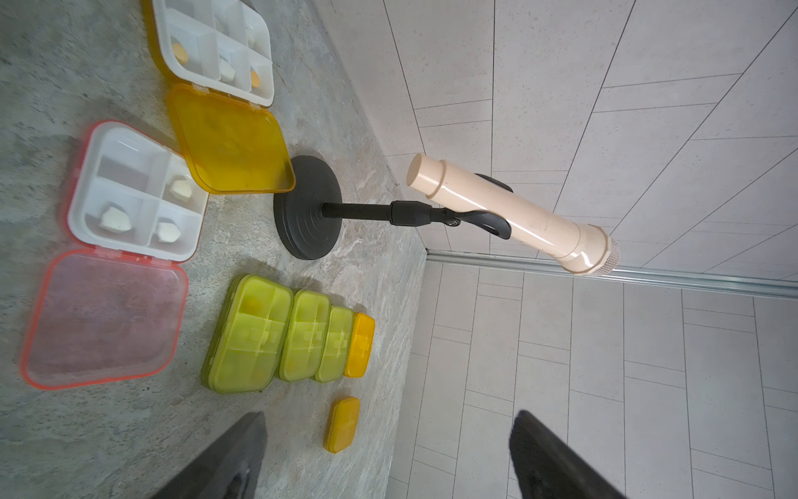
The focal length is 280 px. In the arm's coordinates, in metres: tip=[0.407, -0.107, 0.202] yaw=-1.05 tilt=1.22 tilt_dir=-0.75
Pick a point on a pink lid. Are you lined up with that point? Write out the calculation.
Pink lid: at (104, 331)
Where the gripper would land, going straight down: (89, 334)
Gap right in the picture ≈ 0.007 m
Gap up in the picture ≈ 0.000 m
Picture right, in the arm's axes = (cos(yaw), sin(yaw)) = (cos(-1.05), sin(-1.05)) = (0.498, -0.867)
Picture up, in the arm's axes = (-sin(yaw), cos(yaw)) = (0.867, 0.498)
Move = gap right × picture right + gap up × picture up = 0.007 × (0.498, -0.867) + 0.000 × (0.867, 0.498) = (0.003, -0.006) m
Goal = tip + move = (0.407, -0.107) + (0.003, -0.006) = (0.410, -0.113) m
Length of the move = √(0.003² + (-0.006)²) = 0.007 m
Lined up (within 0.02 m)? 0.007 < 0.02, so yes
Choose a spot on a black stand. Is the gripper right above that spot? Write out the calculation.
Black stand: at (311, 210)
Where the gripper would land, going straight down: (89, 334)
Gap right in the picture ≈ 0.183 m
Gap up in the picture ≈ 0.063 m
Picture right, in the arm's axes = (cos(yaw), sin(yaw)) = (cos(-1.05), sin(-1.05)) = (0.498, -0.867)
Picture up, in the arm's axes = (-sin(yaw), cos(yaw)) = (0.867, 0.498)
Move = gap right × picture right + gap up × picture up = 0.183 × (0.498, -0.867) + 0.063 × (0.867, 0.498) = (0.146, -0.127) m
Goal = tip + move = (0.407, -0.107) + (0.146, -0.127) = (0.553, -0.234) m
Length of the move = √(0.146² + (-0.127)²) = 0.194 m
Lined up (within 0.02 m)? 0.194 ≥ 0.02, so no
